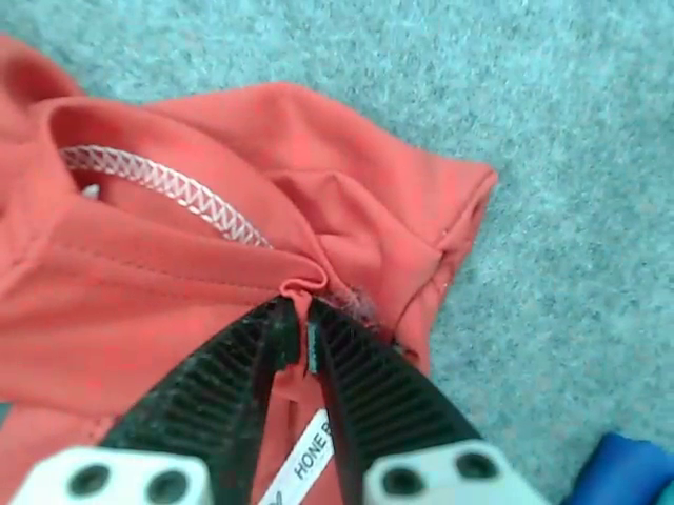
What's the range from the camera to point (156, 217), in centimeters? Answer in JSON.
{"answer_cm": 12.0}
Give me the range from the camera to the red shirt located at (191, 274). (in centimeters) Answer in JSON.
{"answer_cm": 12.0}
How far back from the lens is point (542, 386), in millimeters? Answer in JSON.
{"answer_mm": 144}
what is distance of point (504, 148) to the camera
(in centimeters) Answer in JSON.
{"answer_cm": 13.0}
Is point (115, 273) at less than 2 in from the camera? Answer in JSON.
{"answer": false}
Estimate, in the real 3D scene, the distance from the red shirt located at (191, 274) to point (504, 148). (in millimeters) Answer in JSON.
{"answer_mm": 89}
